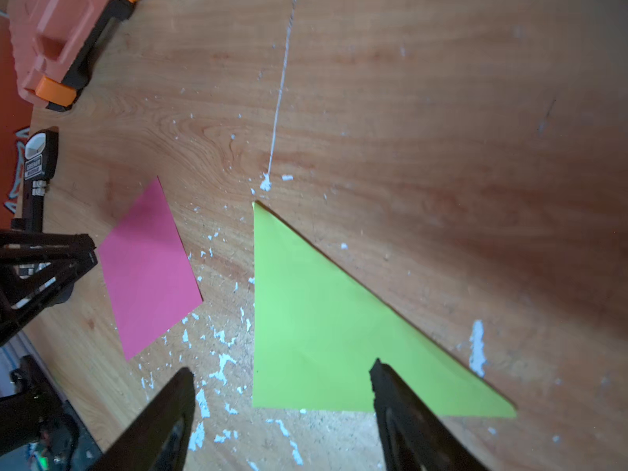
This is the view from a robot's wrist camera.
Who is nearer to the camera, the surface at <583, 247> or the surface at <367, 122>? Answer in JSON. -> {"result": "surface at <583, 247>"}
Please tell me the depth of the surface at <415, 372> as seen from the camera. (Unit: m) Answer in JSON. -> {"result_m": 0.171}
The surface at <17, 259> and the surface at <183, 308>: which one is nearer to the camera? Answer in JSON. -> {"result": "surface at <17, 259>"}
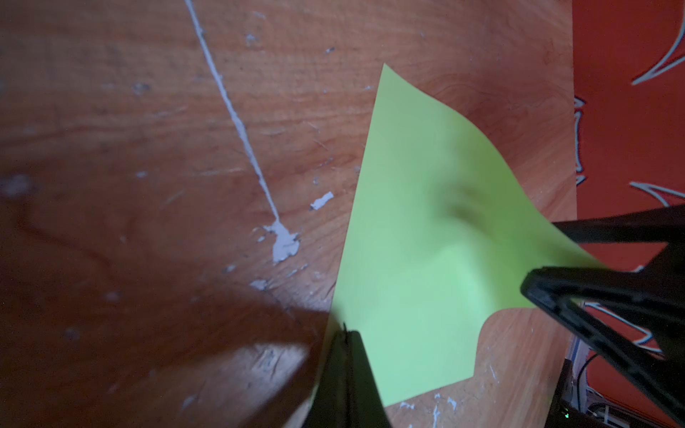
Who is nearer to the camera, the surface at <486, 113> or the surface at <177, 383>? Answer in JSON. -> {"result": "surface at <177, 383>"}
Please tell me the depth of the surface at <416, 20> as seen from the camera. (Unit: m) Answer in JSON. -> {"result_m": 0.126}
The surface at <608, 182> and the surface at <102, 407>: which one is nearer to the camera? Answer in JSON. -> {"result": "surface at <102, 407>"}
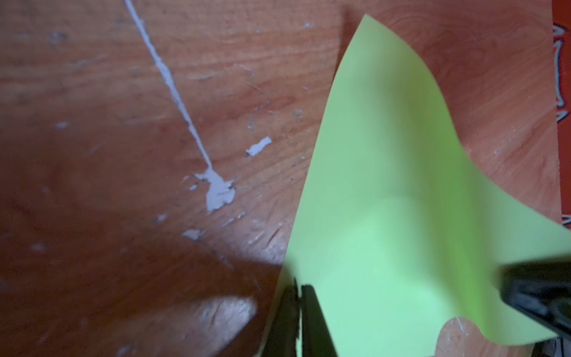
Who is nearer to the camera, the surface at <340, 314> or the surface at <188, 124>? Answer in JSON. -> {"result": "surface at <188, 124>"}
Please tell me the depth of the surface at <337, 56> as seen from the camera. (Unit: m) Answer in JSON. -> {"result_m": 0.104}
The surface at <379, 106> and the surface at <149, 137>: which one is nearer to the camera? Answer in JSON. -> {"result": "surface at <149, 137>"}
